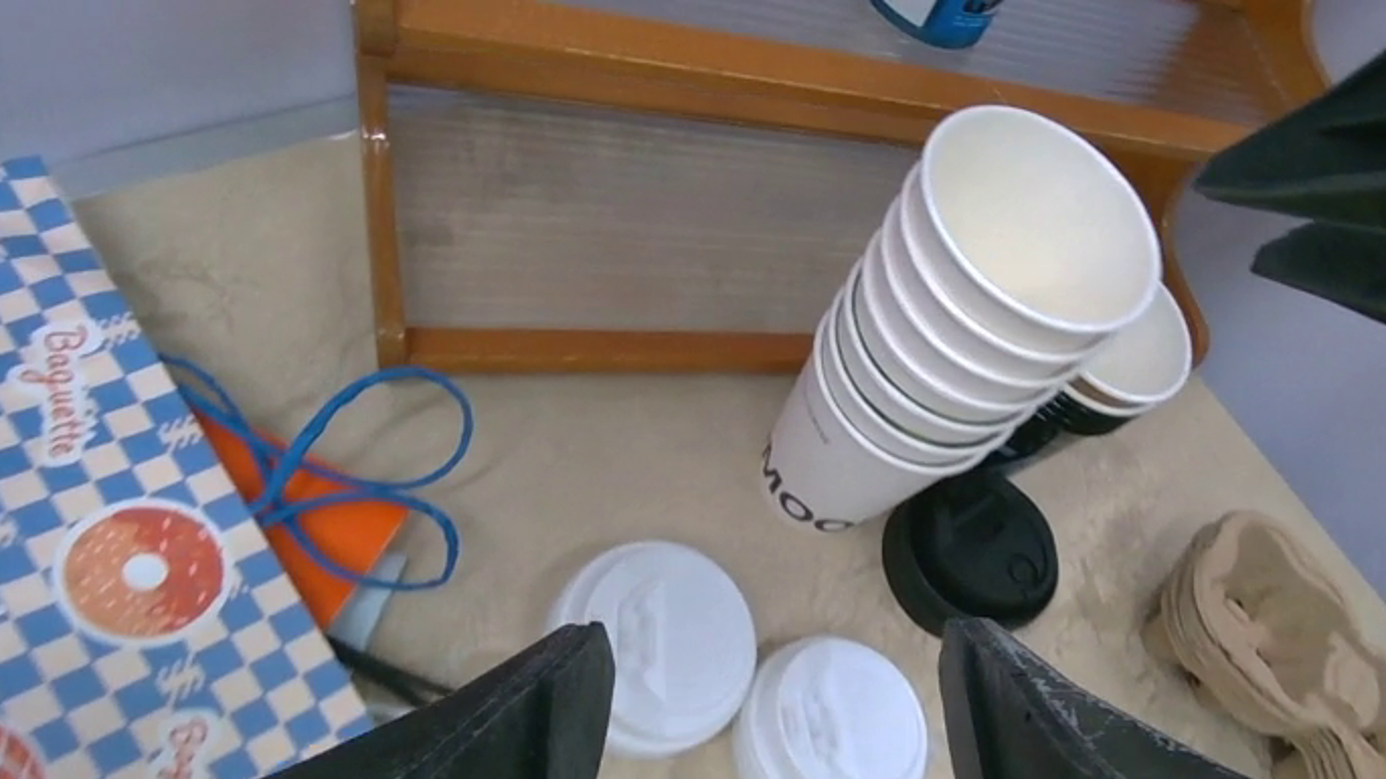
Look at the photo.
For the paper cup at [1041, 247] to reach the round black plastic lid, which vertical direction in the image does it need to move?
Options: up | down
down
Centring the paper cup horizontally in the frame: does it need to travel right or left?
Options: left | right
left
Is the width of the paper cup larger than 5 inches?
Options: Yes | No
No
